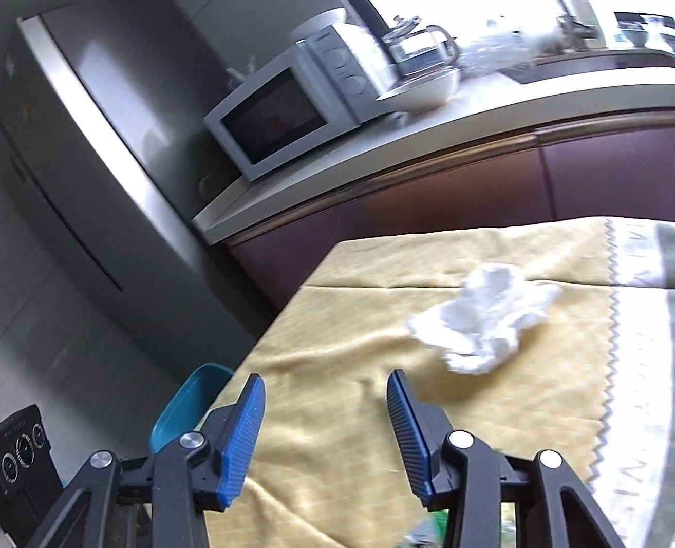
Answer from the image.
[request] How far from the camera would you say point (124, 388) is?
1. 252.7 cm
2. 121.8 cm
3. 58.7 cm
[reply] 2.
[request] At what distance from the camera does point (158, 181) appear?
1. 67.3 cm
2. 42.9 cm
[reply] 1.
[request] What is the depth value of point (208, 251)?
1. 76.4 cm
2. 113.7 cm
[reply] 1.
